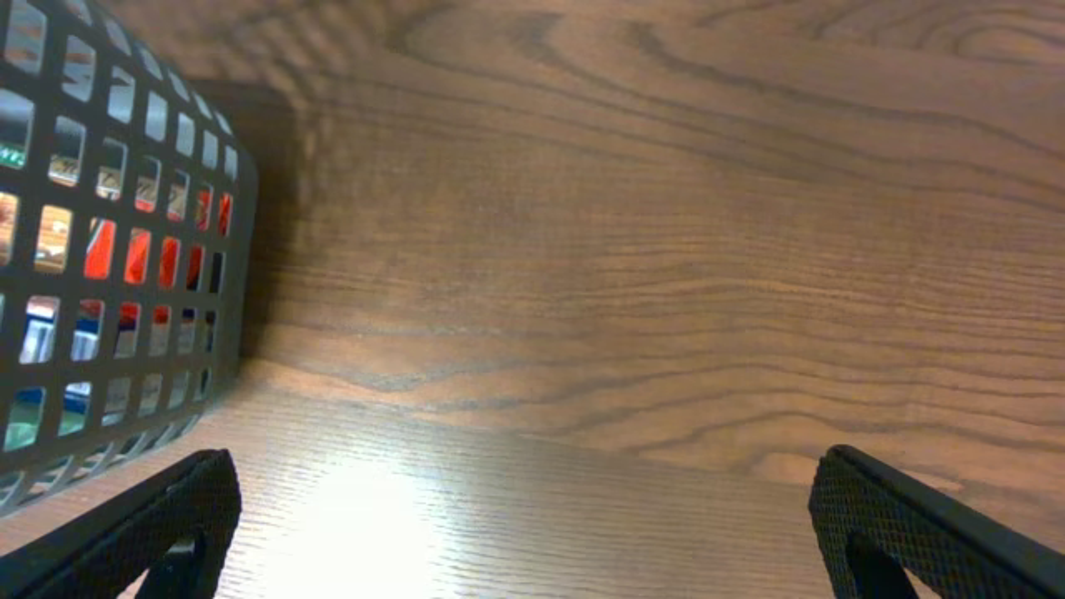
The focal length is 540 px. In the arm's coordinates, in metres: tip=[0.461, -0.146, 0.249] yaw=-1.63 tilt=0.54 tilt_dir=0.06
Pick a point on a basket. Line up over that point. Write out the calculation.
Basket: at (127, 167)
Where the gripper would land: (557, 394)
Error right in the image ≈ -0.194 m
Error up in the image ≈ 0.109 m
Image right, in the arm's axes = (cos(yaw), sin(yaw)) = (cos(-1.63), sin(-1.63)) = (-0.059, -0.998)
Image up, in the arm's axes = (-sin(yaw), cos(yaw)) = (0.998, -0.059)
Move = error right × image right + error up × image up = -0.194 × (-0.059, -0.998) + 0.109 × (0.998, -0.059) = (0.120, 0.187) m
New position = tip + move = (0.461, -0.146) + (0.120, 0.187) = (0.581, 0.041) m
Length of the move = √(0.120² + 0.187²) = 0.222 m
Already lined up (within 0.02 m)? 0.222 ≥ 0.02, so no
